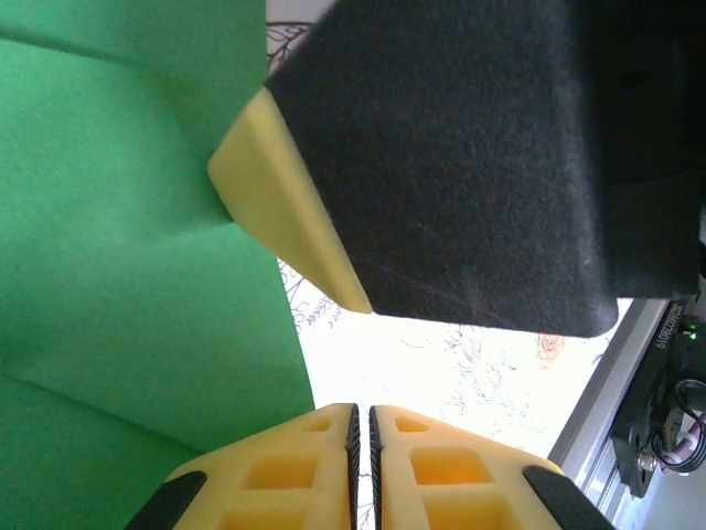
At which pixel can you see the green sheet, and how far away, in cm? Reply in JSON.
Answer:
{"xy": [121, 276], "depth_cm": 7.7}

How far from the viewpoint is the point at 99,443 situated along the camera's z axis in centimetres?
7.5

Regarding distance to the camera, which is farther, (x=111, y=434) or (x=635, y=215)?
(x=111, y=434)

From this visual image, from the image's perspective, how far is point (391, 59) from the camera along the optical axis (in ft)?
0.147

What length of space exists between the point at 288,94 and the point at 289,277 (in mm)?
56

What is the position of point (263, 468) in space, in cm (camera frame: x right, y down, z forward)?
(-1.5, 3.3, 6.9)

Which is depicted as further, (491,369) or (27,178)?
(491,369)

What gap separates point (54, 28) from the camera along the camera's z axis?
67 millimetres

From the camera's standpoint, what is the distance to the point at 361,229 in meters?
0.057

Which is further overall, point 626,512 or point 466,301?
point 626,512

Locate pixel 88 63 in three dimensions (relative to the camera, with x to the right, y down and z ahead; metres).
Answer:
(-0.044, -0.034, 0.071)

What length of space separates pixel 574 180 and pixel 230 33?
7.3 centimetres

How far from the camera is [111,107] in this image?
0.240 ft

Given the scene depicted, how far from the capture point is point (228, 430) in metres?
0.090

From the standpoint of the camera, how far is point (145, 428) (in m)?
0.080

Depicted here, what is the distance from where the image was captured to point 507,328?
2.43 inches

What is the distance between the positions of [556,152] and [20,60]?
7.8 centimetres

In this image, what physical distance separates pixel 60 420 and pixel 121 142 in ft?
0.158
